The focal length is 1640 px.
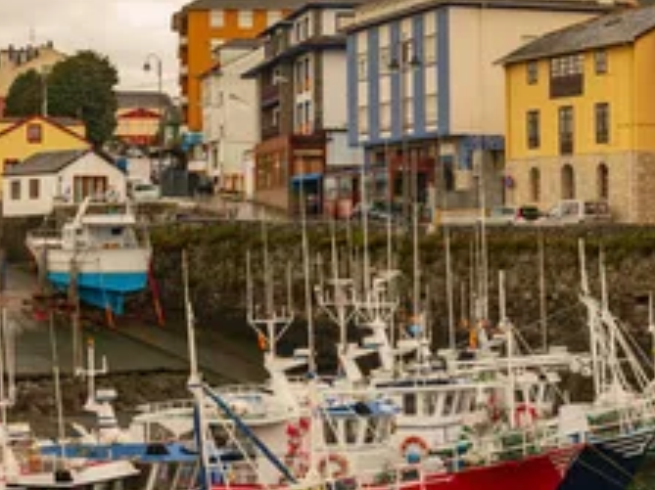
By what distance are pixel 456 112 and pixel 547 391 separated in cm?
3214

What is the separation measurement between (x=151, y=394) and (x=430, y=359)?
1581cm

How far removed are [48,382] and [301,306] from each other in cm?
1286

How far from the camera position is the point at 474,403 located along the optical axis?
121 ft

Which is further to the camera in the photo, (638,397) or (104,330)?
(104,330)

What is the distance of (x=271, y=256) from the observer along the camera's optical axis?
6475 cm

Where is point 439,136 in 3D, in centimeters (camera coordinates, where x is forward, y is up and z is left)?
(7236, 479, -492)

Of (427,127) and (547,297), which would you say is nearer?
(547,297)

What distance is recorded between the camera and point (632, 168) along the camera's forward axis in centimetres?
6117

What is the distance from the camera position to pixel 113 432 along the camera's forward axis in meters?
31.7

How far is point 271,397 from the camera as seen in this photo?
118 feet

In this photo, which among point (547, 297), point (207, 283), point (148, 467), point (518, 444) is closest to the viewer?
point (148, 467)

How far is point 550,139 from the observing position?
6576cm

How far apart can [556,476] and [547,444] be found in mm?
896

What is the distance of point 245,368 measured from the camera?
57.9 metres

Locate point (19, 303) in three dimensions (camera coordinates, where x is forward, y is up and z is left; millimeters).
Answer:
(65581, -2347, 12321)

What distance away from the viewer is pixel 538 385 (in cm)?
3898

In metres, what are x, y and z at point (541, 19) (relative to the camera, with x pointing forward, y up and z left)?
(72.89, 10.04, -9.52)

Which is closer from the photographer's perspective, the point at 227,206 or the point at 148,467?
the point at 148,467

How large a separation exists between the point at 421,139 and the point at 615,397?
3688cm

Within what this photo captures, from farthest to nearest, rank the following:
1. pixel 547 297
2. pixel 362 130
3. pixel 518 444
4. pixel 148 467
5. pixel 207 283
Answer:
pixel 362 130 → pixel 207 283 → pixel 547 297 → pixel 518 444 → pixel 148 467

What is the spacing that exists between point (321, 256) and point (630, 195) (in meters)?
12.1

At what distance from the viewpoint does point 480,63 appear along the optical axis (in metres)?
71.7
